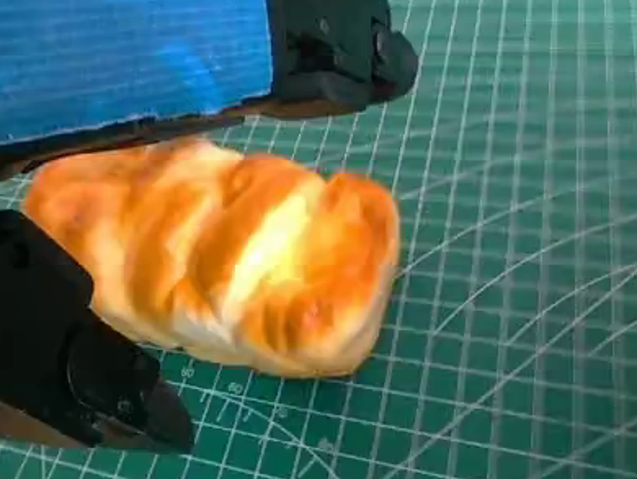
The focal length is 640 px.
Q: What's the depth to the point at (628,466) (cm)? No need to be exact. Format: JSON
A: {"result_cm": 16}
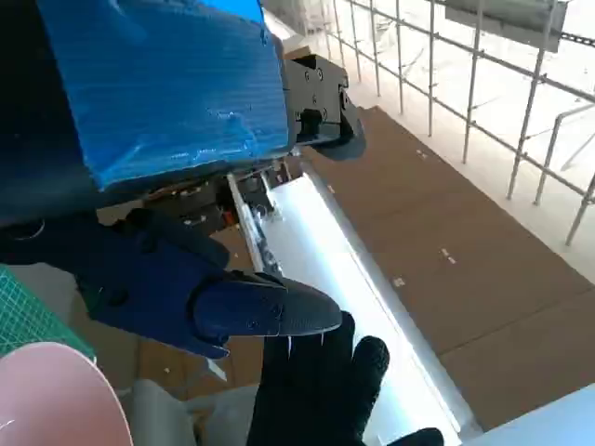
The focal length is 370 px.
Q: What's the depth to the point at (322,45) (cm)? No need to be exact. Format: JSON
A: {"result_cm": 490}
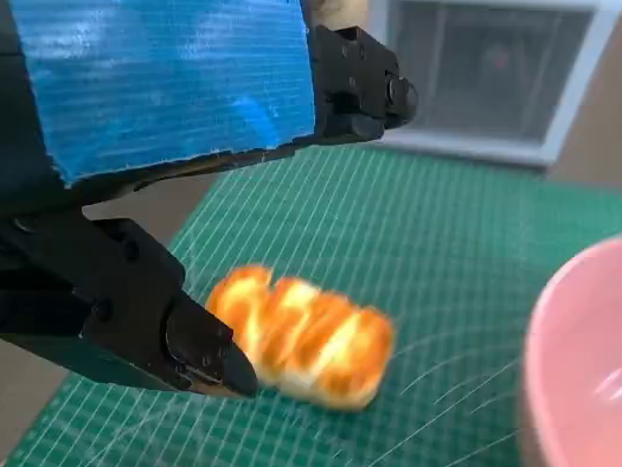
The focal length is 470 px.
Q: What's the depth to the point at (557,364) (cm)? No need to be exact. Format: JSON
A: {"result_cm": 23}
